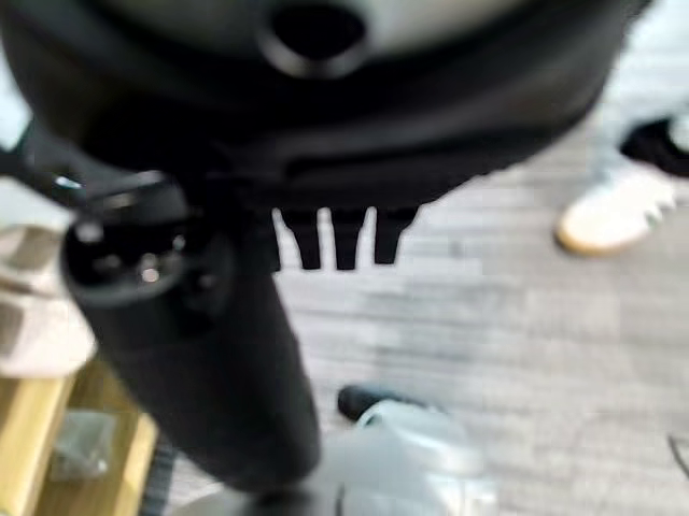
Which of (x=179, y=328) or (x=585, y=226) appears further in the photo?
(x=585, y=226)

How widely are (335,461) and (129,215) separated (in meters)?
0.163

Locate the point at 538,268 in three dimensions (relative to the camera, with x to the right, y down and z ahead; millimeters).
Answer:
(343, -3, 561)

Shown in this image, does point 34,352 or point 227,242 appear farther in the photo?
point 34,352

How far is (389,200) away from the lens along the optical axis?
0.236 ft

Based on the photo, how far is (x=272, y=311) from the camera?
0.082m

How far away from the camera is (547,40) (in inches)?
1.73

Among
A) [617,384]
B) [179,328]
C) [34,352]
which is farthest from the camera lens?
[617,384]

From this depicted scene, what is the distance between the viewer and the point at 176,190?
0.062m

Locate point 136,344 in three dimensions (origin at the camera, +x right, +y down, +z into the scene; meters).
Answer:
(-0.042, 0.015, 0.066)

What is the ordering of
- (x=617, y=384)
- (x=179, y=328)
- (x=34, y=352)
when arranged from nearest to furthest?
(x=179, y=328) → (x=34, y=352) → (x=617, y=384)

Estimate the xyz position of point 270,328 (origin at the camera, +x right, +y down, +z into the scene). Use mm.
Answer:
(-18, 15, 81)

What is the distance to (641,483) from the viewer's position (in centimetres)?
43.4

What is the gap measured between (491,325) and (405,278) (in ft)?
0.550

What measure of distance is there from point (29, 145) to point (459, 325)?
22.92 inches

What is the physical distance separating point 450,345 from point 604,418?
0.760 ft

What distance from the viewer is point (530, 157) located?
0.062 m

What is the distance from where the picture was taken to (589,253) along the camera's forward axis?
54.8cm

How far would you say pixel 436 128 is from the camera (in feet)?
0.175

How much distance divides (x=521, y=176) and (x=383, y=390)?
1.578 feet

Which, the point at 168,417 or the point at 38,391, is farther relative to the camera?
the point at 38,391

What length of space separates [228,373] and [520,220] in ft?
2.109

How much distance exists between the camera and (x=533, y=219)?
0.592 m
